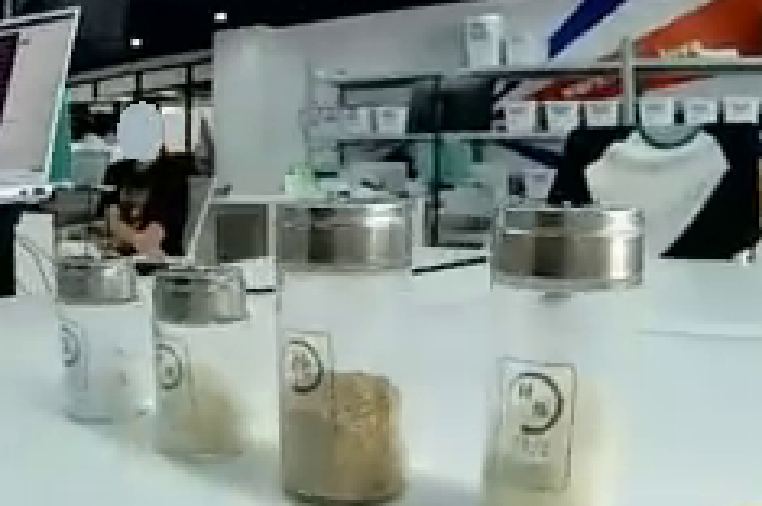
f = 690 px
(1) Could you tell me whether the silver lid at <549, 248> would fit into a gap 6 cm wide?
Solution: Yes.
